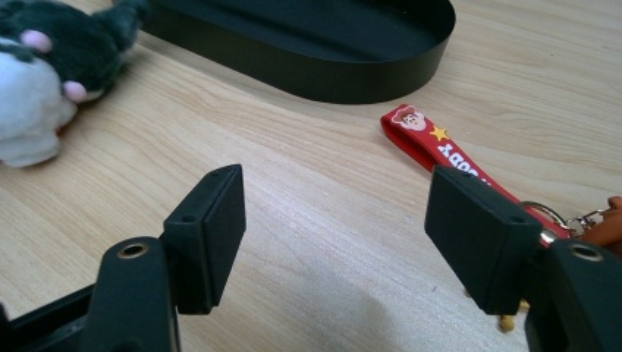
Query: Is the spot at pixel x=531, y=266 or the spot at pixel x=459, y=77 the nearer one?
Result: The spot at pixel x=531, y=266
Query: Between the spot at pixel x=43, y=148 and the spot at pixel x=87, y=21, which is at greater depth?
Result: The spot at pixel x=87, y=21
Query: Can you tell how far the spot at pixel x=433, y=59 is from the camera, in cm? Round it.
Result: 20 cm
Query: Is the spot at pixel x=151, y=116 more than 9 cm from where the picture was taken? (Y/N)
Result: Y
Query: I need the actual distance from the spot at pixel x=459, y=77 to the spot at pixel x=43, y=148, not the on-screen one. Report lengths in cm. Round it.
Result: 25 cm
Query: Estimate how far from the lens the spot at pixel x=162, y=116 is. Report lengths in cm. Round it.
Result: 19 cm
